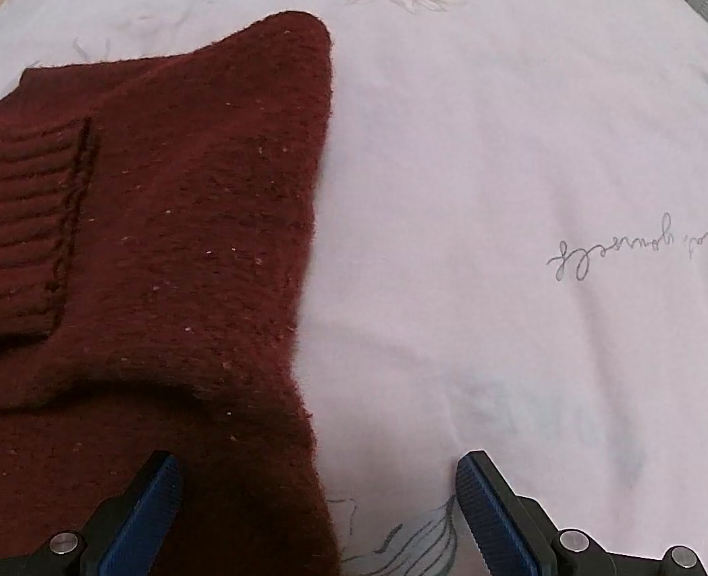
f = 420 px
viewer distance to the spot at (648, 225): 0.154 metres
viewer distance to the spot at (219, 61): 0.150 metres
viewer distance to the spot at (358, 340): 0.131 metres
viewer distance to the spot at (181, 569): 0.093 metres
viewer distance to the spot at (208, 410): 0.107 metres
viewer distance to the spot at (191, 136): 0.142 metres
